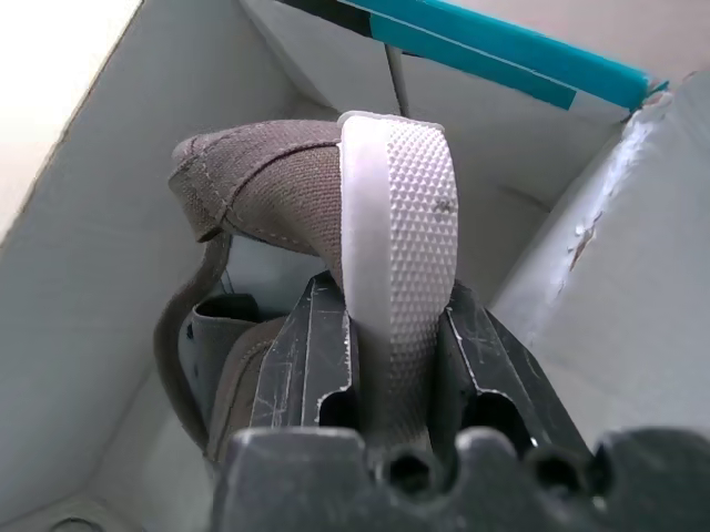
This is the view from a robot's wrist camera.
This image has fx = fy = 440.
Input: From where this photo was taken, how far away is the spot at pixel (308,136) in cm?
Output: The image puts the spot at pixel (308,136) at a depth of 8.8 centimeters.
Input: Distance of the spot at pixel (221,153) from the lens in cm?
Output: The scene depth at the spot at pixel (221,153) is 9.6 centimeters.
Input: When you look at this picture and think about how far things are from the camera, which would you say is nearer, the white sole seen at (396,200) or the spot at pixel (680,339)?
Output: For the white sole seen at (396,200) versus the spot at pixel (680,339), closer to the camera is the white sole seen at (396,200).
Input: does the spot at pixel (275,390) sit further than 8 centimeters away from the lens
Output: No.
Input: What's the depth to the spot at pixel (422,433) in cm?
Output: From the look of it, the spot at pixel (422,433) is 7.6 centimeters from the camera.
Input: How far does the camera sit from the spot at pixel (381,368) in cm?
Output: The image puts the spot at pixel (381,368) at a depth of 7.2 centimeters.
